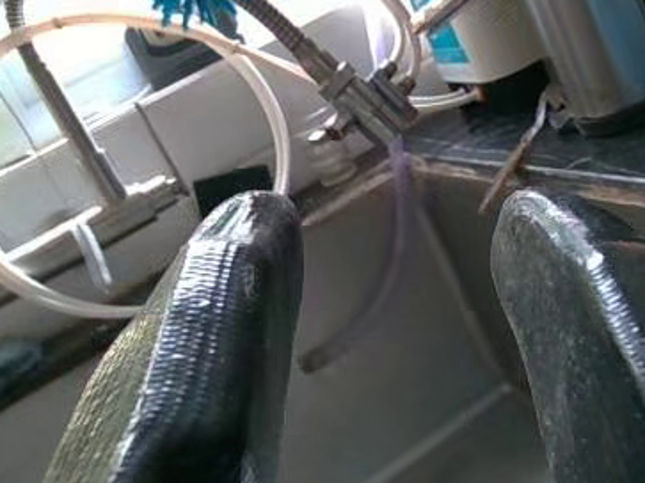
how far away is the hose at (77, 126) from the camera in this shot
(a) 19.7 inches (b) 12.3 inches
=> (a)
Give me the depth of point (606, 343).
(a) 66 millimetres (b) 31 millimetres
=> (a)
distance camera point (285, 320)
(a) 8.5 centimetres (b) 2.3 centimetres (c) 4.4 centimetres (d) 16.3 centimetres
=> (a)
